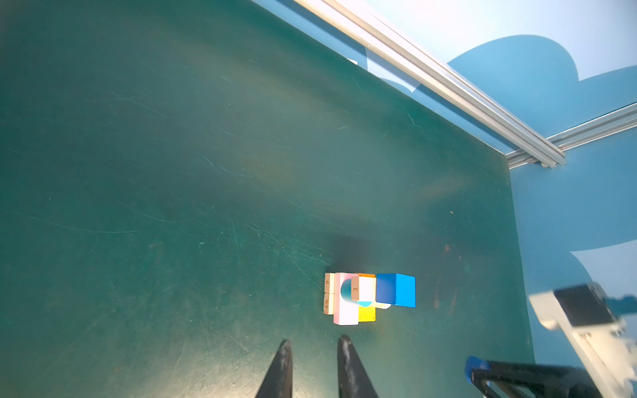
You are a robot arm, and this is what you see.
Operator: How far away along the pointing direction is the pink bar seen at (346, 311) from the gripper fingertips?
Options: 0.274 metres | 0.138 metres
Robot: 0.138 metres
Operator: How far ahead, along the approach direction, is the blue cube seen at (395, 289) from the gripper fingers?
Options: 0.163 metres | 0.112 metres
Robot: 0.112 metres
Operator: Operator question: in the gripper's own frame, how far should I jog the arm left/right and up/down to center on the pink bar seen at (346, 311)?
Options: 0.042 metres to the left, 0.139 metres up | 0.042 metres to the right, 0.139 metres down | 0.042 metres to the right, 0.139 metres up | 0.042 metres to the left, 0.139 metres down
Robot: 0.042 metres to the right, 0.139 metres down
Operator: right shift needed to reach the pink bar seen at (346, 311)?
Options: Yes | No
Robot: Yes
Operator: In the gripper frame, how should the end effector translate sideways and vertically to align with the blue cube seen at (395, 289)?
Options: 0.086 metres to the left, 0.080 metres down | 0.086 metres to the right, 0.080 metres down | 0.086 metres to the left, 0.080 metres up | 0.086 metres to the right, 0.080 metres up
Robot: 0.086 metres to the right, 0.080 metres down
